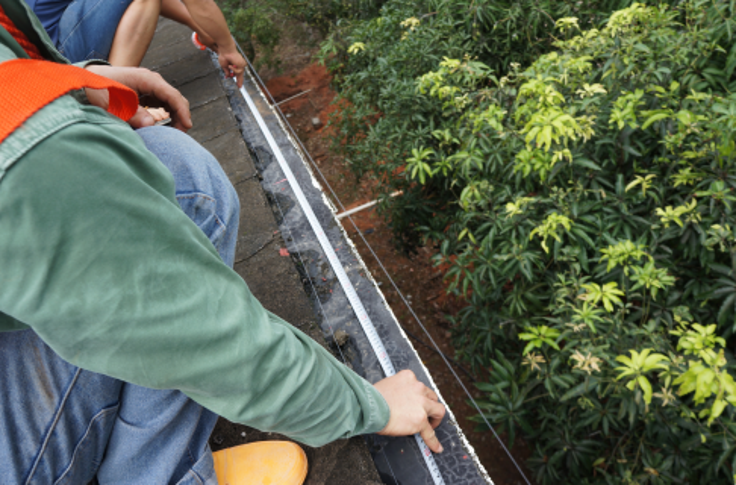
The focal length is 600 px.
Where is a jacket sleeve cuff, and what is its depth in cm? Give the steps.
Location: (376, 409)
Edges: (367, 381), (379, 431)
Apparent size = sqrt((379 - 367)^2 + (431 - 381)^2) = 51 px
True size: about 8.5 cm
Distance from the camera = focal length * true size / apparent size = 600 * 8.5 / 51 = 100.0 cm
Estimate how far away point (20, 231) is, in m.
0.569
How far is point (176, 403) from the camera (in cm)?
88.1
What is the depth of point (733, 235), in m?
1.166
